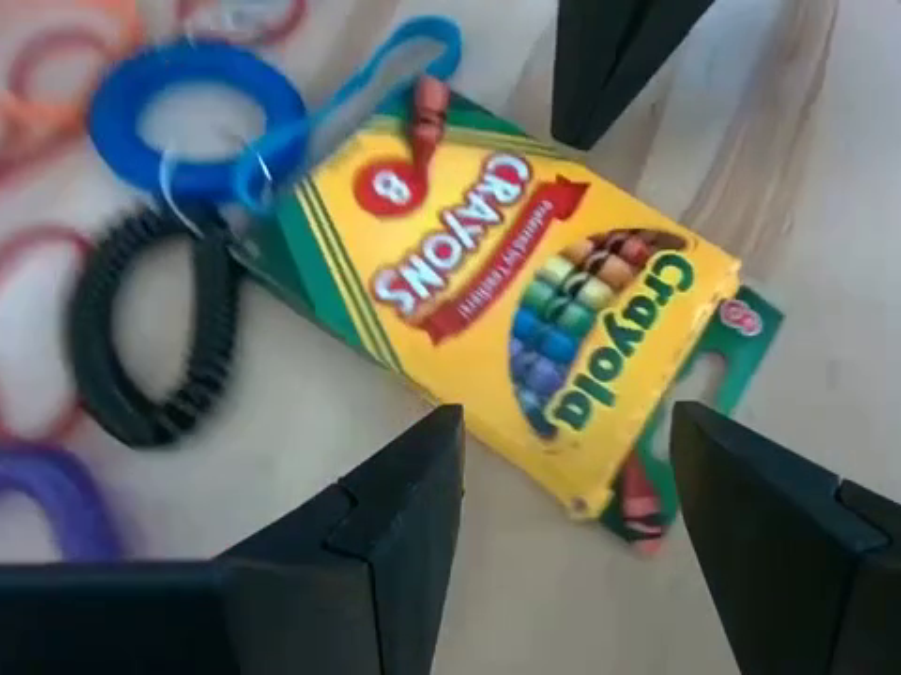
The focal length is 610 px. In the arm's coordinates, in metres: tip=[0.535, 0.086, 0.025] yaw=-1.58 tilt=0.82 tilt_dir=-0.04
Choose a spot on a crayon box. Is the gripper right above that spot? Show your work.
Crayon box: pixel (507, 300)
Where the gripper would land: (569, 462)
Offset right in the picture ≈ -0.013 m
Offset up in the picture ≈ 0.035 m
Picture right, in the arm's axes = (cos(yaw), sin(yaw)) = (cos(-1.58), sin(-1.58)) = (-0.009, -1.000)
Picture up, in the arm's axes = (-sin(yaw), cos(yaw)) = (1.000, -0.009)
Move = offset right * picture right + offset up * picture up = -0.013 * (-0.009, -1.000) + 0.035 * (1.000, -0.009) = (0.035, 0.013) m
New position = tip + move = (0.535, 0.086) + (0.035, 0.013) = (0.570, 0.099) m
Distance to move = sqrt(0.035^2 + 0.013^2) = 0.037 m
Lined up (within 0.02 m)? 0.037 >= 0.02, so no
